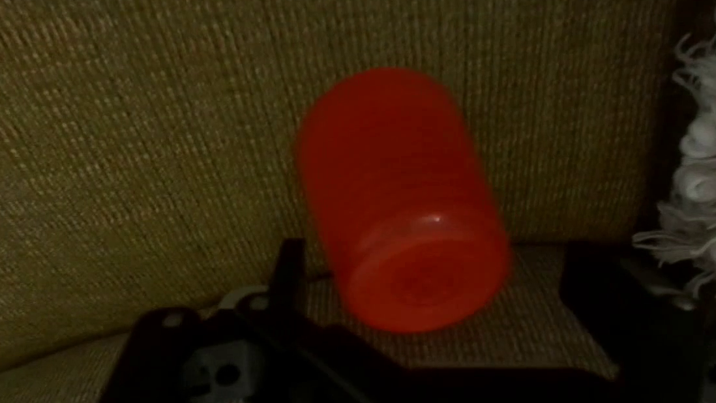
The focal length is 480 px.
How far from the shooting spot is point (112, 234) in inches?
9.46

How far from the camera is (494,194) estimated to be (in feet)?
0.829

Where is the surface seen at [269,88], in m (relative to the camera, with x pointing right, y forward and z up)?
(-0.038, 0.206, 0.049)

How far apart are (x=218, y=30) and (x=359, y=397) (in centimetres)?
16.0

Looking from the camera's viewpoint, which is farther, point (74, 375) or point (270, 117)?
point (74, 375)

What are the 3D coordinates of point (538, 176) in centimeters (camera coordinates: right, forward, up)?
(9.2, 24.8, 1.3)

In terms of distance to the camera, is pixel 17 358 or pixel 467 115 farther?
pixel 17 358

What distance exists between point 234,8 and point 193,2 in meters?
0.015

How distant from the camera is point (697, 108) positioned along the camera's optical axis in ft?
0.701

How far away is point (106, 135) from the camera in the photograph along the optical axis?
0.686 feet

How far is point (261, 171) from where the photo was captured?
23.0cm

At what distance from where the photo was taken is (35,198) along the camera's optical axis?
8.77 inches

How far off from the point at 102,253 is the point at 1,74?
99mm

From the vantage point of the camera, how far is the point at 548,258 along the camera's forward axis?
0.272 meters

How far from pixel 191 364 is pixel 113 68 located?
0.471 feet

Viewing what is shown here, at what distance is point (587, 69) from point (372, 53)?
0.098 meters

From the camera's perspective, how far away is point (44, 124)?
0.664ft

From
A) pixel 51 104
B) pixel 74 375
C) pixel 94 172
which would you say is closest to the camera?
pixel 51 104

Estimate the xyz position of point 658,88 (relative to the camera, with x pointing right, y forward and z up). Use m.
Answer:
(0.137, 0.225, 0.052)

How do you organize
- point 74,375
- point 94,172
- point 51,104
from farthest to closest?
point 74,375 → point 94,172 → point 51,104

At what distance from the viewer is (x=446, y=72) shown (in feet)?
0.692

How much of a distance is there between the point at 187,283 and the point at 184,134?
0.096 metres

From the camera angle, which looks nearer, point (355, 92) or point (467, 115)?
point (355, 92)
